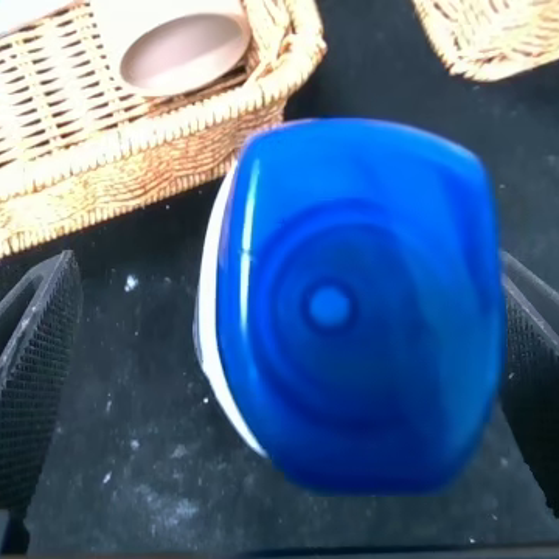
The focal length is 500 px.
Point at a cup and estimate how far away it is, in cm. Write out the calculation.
Position in the image: (177, 41)
Endpoints: (104, 48), (246, 48)
Span in pixels = 246 - 104 = 142 px
Actual span ~ 5.4 cm
Depth = focal length * actual span / span in pixels = 500 * 5.4 / 142 = 19.0 cm
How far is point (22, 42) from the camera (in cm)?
21.7
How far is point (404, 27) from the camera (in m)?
0.239
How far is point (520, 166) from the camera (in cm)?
23.4
